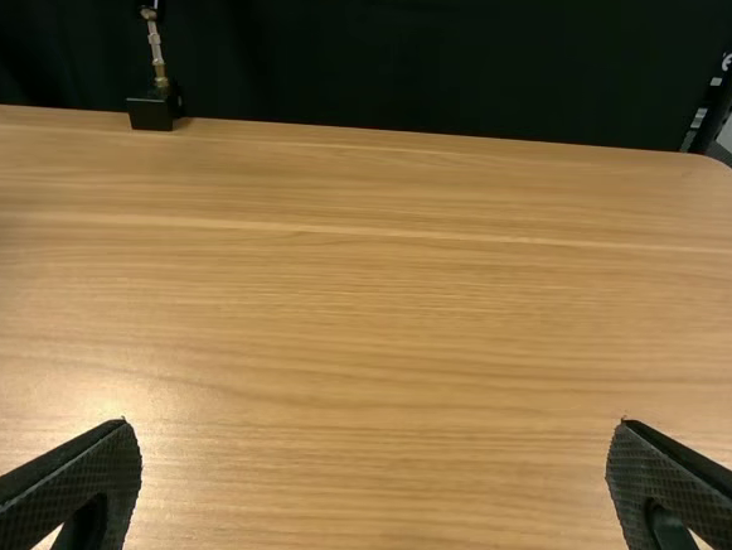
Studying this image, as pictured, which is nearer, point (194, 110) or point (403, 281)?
point (403, 281)

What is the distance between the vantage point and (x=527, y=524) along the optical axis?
0.228 meters

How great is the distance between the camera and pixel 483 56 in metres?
0.736

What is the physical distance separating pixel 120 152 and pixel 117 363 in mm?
301

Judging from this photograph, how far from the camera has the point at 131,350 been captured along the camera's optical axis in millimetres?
296

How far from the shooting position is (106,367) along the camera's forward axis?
0.933 feet

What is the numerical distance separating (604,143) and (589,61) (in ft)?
0.509

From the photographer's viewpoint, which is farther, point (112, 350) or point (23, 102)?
point (23, 102)

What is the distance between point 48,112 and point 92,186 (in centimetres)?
20.6

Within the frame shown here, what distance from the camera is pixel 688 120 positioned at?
817mm

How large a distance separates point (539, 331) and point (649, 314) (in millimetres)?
93

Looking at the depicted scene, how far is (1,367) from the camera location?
0.916 feet

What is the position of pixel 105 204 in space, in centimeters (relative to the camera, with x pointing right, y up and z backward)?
(-22.5, 6.1, -42.1)

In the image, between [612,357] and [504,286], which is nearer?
[612,357]

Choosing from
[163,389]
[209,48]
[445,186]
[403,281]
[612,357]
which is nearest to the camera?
[163,389]

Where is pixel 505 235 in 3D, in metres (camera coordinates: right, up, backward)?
(0.123, 0.035, -0.430)

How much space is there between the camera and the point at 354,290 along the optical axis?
0.354 m

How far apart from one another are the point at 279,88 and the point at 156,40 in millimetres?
242

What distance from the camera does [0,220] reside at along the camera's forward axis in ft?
1.290

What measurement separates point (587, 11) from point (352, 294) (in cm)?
62.8

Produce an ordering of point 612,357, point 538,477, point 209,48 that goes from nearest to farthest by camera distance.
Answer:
point 538,477 < point 612,357 < point 209,48

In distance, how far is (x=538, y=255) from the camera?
1.337ft

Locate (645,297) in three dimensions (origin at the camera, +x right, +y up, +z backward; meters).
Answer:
(0.216, -0.017, -0.373)
